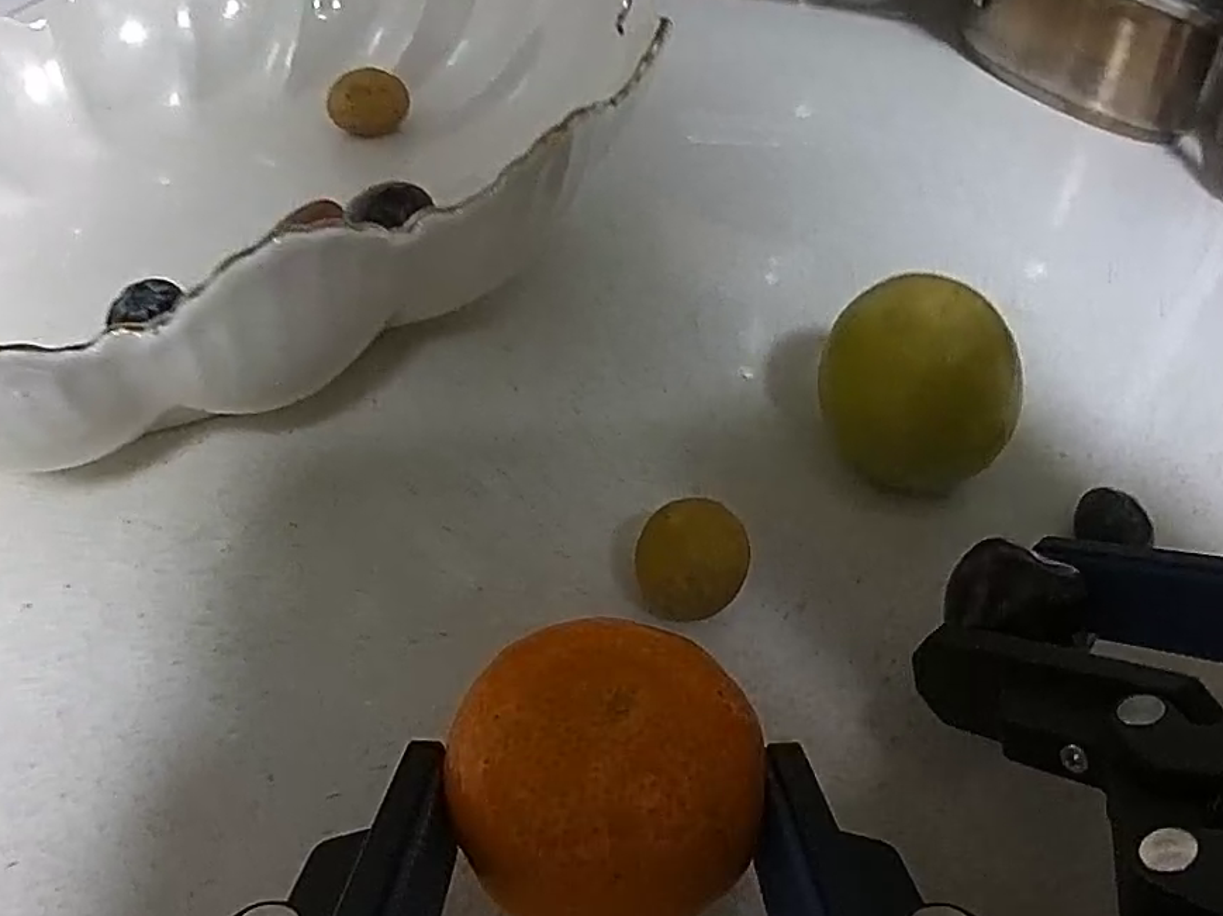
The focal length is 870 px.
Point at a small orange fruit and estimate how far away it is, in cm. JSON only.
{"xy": [600, 771], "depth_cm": 10.0}
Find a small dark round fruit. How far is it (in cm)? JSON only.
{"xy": [1108, 518], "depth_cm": 17.7}
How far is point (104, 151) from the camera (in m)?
0.26
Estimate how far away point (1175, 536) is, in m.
0.19
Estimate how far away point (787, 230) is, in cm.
25.9
